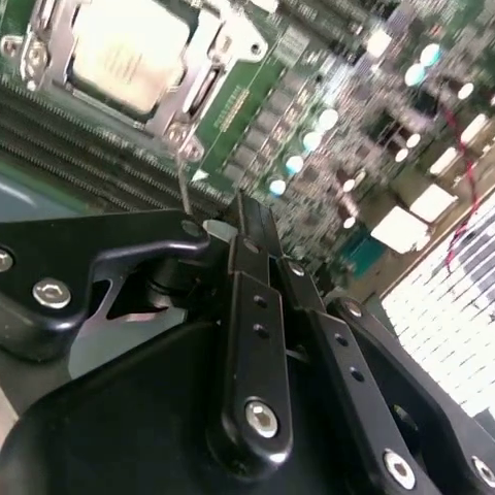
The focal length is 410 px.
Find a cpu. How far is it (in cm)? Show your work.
Position in the image: (128, 53)
Edges: (74, 21), (180, 80)
Span in the image = sqrt((180 - 74)**2 + (80 - 21)**2) = 121 px
Actual span ~ 5.0 cm
Distance = focal length * actual span / span in the image = 410 * 5.0 / 121 = 16.9 cm
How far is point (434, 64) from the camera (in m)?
0.18
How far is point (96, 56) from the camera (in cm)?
17.5
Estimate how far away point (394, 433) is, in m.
0.07
